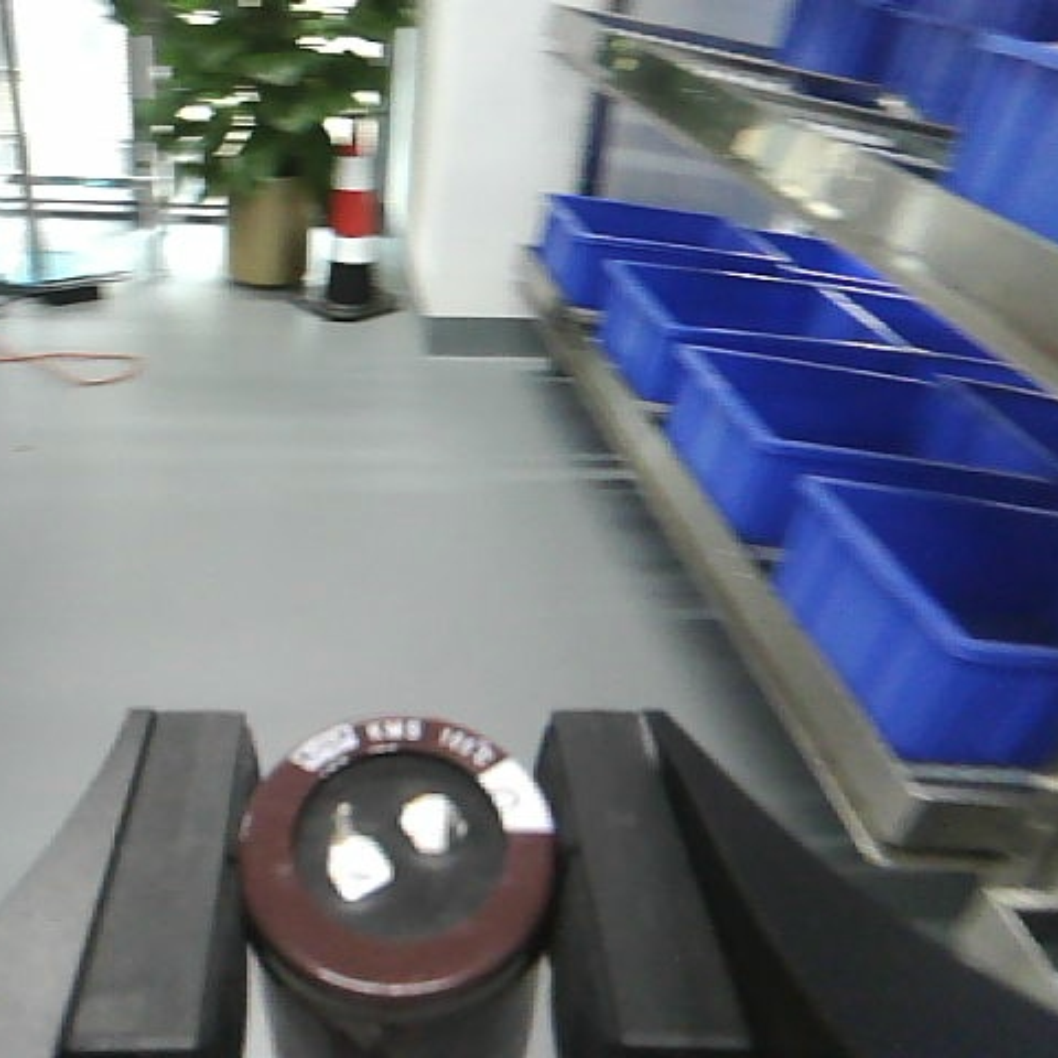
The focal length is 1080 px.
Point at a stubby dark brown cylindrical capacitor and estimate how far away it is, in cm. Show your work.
Position in the image: (393, 838)
Edges: (243, 887), (552, 887)
Apparent span = 552 − 243 = 309 px
True span ≈ 2.6 cm
Distance = focal length × true span / apparent span = 1080 × 2.6 / 309 = 9.1 cm
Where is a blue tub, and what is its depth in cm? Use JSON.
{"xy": [869, 574], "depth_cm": 112.9}
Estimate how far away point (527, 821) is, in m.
0.096
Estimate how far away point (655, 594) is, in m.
2.058
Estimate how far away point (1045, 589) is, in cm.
126.6
